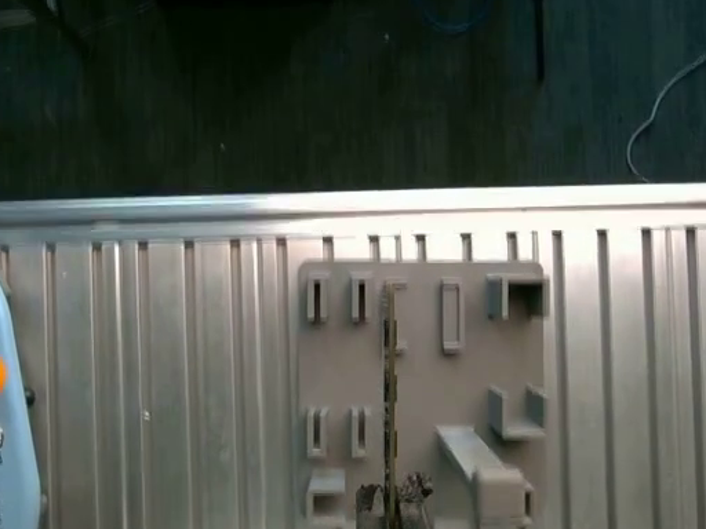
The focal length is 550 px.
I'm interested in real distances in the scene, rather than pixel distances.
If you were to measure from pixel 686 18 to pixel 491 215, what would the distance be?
125.9 cm

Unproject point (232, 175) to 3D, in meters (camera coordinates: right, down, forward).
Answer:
(-0.283, -0.209, 1.293)

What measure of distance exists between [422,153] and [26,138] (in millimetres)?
940

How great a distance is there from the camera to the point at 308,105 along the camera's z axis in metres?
1.307

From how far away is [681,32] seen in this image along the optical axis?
134.9cm

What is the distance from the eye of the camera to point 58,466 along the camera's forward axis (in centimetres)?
46.1

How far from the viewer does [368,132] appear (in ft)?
4.278

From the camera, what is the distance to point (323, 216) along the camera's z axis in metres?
0.470

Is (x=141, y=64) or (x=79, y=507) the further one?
(x=141, y=64)

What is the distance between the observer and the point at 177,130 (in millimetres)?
1300

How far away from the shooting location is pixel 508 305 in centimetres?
46.1

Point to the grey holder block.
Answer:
[425,398]

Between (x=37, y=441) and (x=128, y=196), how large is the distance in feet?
3.034

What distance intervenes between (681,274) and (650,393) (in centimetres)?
10.7

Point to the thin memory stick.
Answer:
(392,357)

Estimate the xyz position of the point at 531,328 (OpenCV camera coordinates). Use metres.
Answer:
(0.151, 0.054, 0.461)

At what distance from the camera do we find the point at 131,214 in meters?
0.466

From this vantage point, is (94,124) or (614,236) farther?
(94,124)
